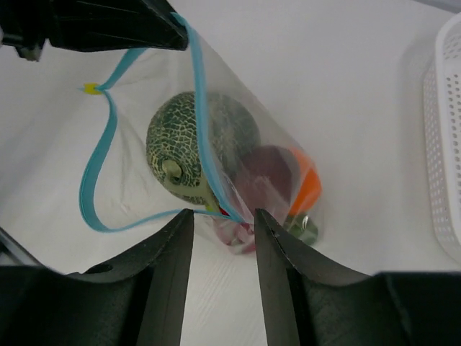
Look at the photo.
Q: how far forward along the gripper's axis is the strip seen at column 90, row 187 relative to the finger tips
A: 198 millimetres.
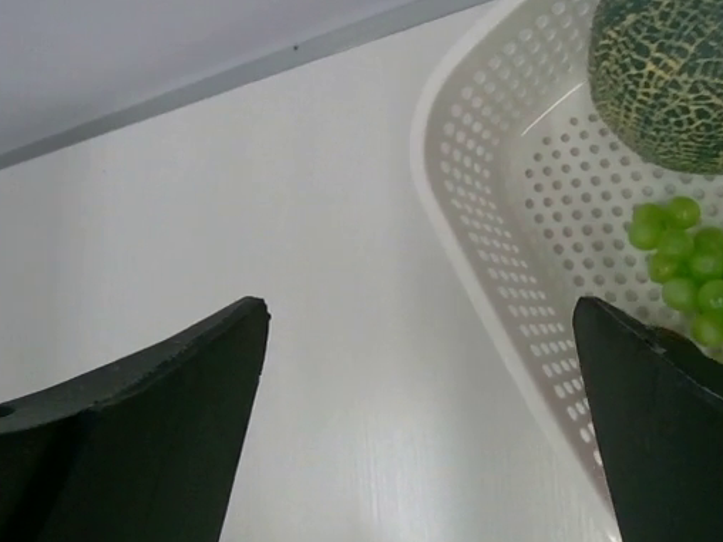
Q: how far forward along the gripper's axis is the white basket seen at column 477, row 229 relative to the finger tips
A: 126 millimetres.
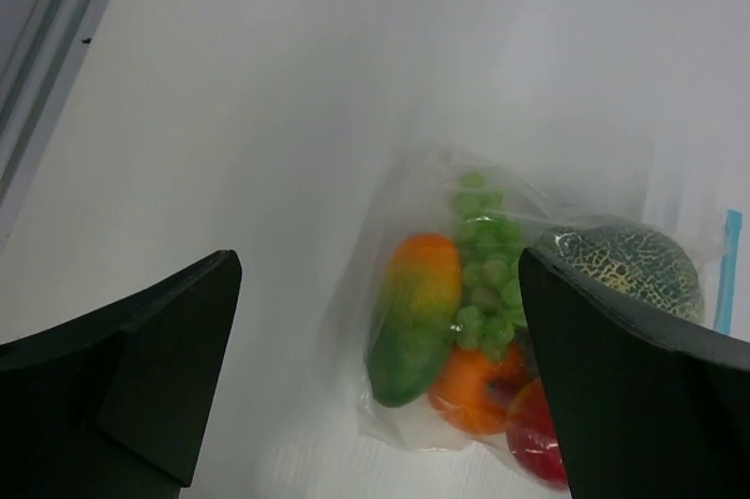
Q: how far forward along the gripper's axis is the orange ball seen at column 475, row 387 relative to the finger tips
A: 33 millimetres.
